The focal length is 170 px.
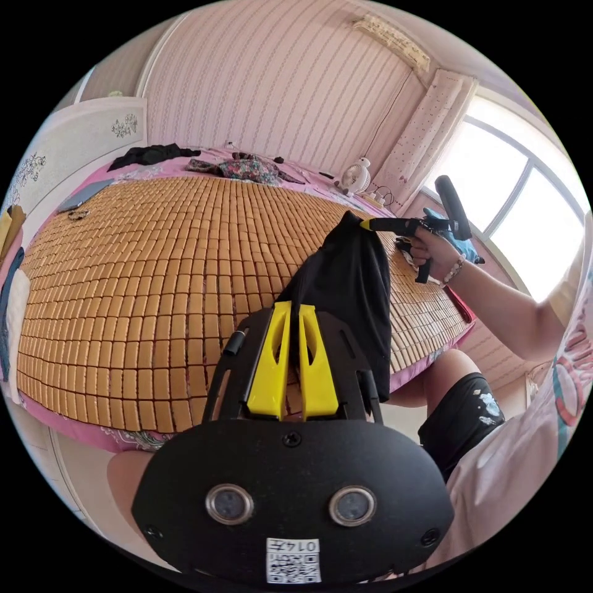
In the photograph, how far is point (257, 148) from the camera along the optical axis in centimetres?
135.1

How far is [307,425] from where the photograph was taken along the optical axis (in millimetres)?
50

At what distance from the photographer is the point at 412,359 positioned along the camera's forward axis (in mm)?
352

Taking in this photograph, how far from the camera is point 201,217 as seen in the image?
40.2cm

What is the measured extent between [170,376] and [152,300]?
0.447 ft

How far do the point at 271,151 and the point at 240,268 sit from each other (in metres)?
1.88

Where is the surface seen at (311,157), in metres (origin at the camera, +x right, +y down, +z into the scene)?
(0.130, -1.641, 1.578)

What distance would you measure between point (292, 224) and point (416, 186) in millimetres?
1921

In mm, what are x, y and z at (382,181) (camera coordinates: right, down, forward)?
(1081, -1566, 1812)

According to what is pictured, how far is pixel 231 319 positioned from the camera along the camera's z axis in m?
0.26

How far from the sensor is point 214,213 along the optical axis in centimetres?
43.1

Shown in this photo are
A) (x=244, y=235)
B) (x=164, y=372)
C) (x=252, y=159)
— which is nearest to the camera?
(x=164, y=372)

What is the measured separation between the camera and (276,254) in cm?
40.6

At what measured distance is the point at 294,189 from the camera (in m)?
0.81

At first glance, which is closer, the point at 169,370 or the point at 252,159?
the point at 169,370

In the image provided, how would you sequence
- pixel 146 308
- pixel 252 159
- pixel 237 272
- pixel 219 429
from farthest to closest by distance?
pixel 252 159 > pixel 237 272 > pixel 146 308 > pixel 219 429

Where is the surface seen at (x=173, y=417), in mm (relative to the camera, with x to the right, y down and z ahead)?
(-156, 142, 151)

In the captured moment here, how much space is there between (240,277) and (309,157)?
6.670 feet

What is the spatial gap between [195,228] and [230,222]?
3.92 inches

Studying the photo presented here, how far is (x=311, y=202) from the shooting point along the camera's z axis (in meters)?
0.75

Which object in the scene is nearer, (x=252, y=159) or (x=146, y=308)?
(x=146, y=308)

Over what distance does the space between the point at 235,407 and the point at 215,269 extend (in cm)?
30.9

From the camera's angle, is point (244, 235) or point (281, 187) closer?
point (244, 235)
